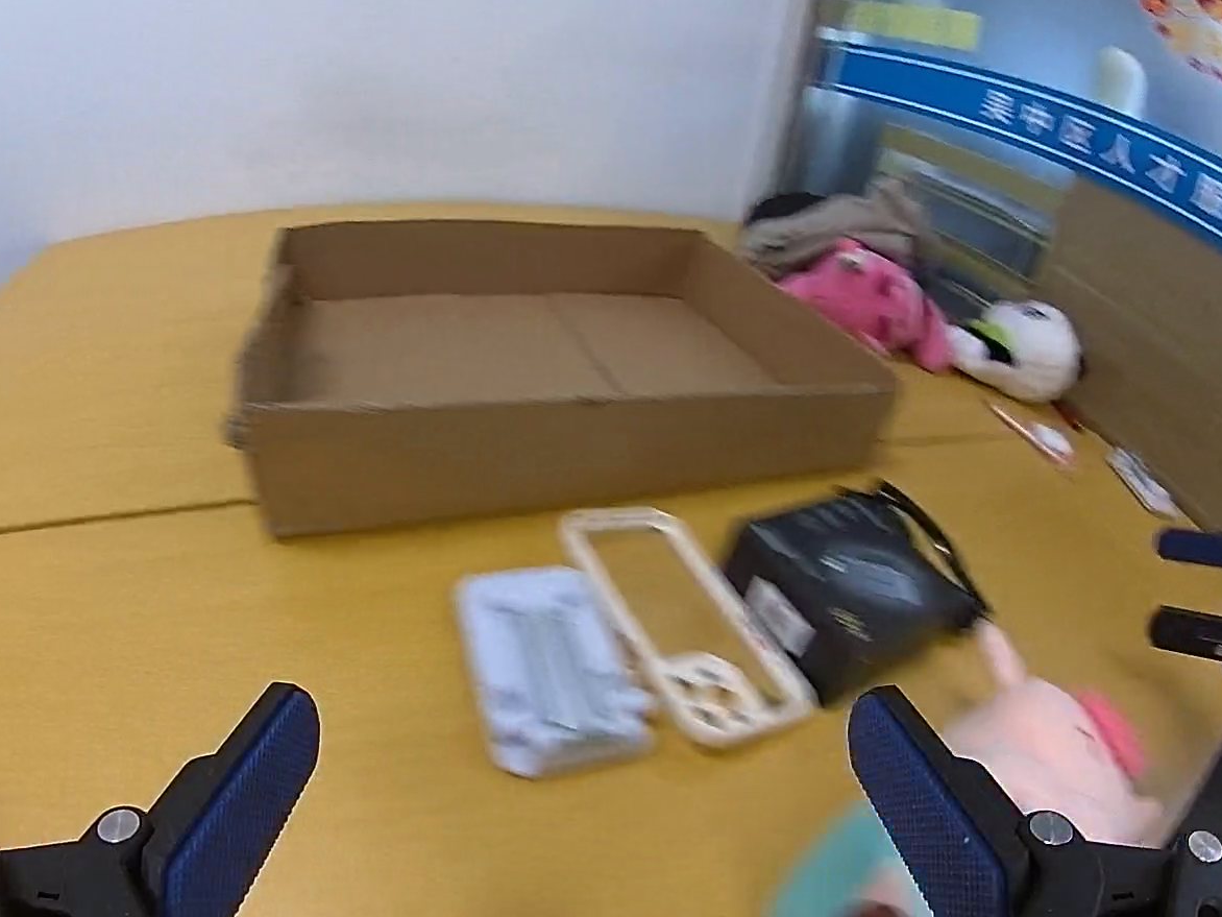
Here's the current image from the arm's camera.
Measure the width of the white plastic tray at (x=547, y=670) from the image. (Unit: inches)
2.7 inches
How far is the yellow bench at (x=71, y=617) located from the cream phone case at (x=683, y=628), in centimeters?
32.6 centimeters
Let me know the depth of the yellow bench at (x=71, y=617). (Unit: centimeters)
25.1 centimeters
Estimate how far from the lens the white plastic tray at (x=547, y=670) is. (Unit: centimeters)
26.7 centimeters
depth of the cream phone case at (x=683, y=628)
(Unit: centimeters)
32.4 centimeters
